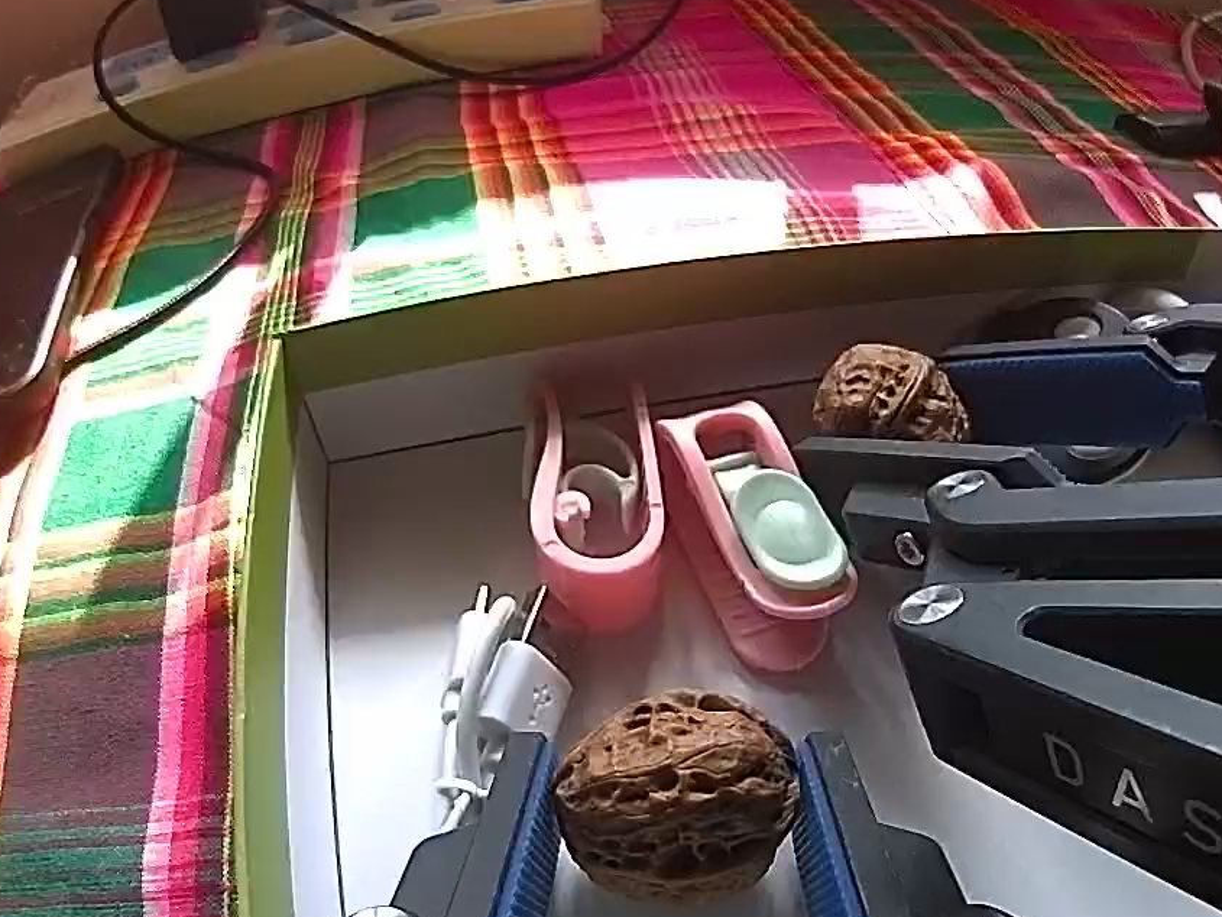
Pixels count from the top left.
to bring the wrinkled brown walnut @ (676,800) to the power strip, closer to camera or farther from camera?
farther
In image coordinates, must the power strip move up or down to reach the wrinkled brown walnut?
down
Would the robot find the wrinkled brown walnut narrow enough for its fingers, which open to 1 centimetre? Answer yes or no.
No.
